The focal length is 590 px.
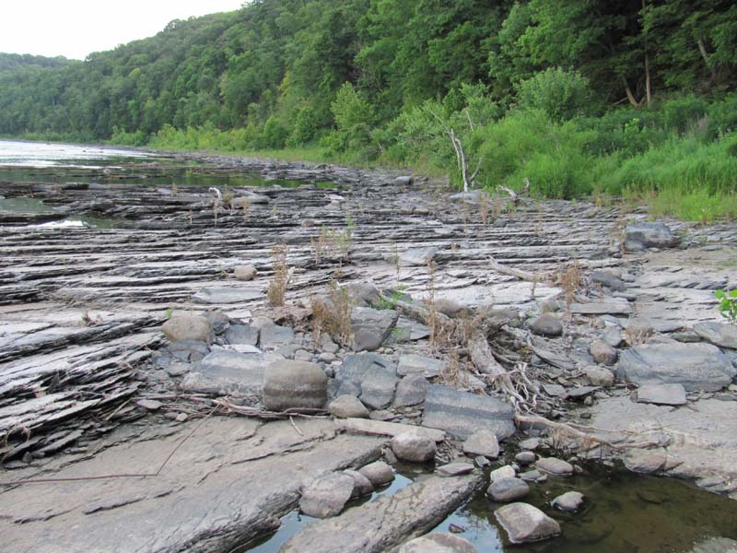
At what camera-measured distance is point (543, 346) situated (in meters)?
5.41

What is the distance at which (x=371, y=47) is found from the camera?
46500 millimetres

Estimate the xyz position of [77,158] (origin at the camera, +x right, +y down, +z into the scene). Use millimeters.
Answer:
(-21359, -8631, 43312)

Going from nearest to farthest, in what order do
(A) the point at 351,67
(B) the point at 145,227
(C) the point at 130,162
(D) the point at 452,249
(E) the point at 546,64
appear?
(D) the point at 452,249, (B) the point at 145,227, (E) the point at 546,64, (C) the point at 130,162, (A) the point at 351,67

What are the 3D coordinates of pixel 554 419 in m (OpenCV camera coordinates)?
(1.33, 1.03, 4.23)

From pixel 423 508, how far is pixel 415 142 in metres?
21.7

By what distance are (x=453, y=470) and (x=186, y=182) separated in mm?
22245

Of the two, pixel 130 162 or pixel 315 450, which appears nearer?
pixel 315 450

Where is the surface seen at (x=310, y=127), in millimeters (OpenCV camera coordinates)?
(-5387, -13702, 54281)

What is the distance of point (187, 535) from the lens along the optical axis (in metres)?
2.85

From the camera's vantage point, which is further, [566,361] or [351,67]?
[351,67]

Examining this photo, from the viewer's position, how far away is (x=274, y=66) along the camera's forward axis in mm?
76125

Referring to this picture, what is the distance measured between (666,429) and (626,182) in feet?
41.4

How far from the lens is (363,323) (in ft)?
18.0

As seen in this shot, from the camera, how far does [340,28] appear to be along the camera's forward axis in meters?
52.7

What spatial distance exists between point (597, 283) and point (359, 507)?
5116mm

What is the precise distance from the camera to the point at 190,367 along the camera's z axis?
461cm

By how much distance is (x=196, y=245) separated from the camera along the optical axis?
998 cm

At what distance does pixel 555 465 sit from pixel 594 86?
25.8 meters

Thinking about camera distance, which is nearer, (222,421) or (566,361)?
(222,421)

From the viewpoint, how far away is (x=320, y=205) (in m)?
16.4

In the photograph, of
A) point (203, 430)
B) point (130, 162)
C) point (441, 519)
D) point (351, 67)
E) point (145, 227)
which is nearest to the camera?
point (441, 519)

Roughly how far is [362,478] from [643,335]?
3409mm
